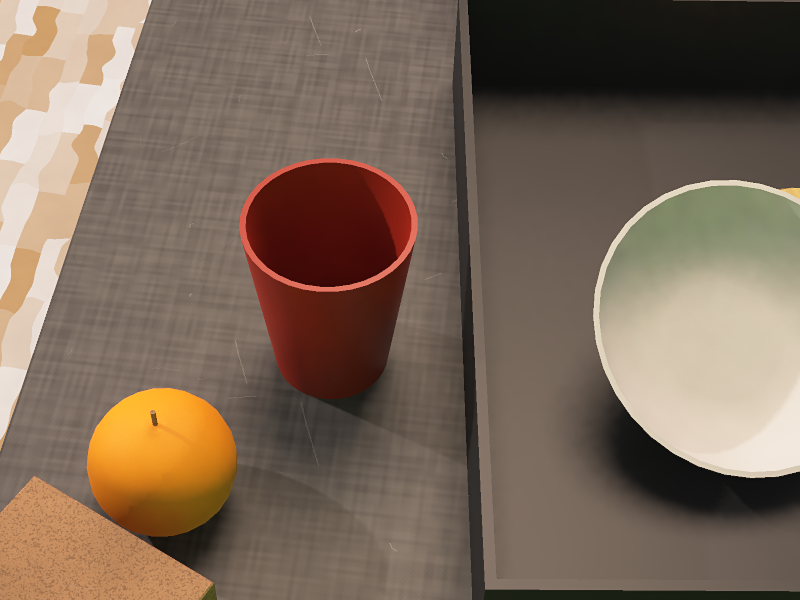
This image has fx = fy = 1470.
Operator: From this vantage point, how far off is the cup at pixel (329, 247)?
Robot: The camera is 0.792 m from the cup at pixel (329, 247).
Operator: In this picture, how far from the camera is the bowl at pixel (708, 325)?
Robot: Roughly 0.788 m from the viewpoint.
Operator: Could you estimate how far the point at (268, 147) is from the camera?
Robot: The camera is 0.908 m from the point at (268, 147).
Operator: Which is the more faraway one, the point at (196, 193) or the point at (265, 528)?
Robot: The point at (196, 193) is more distant.
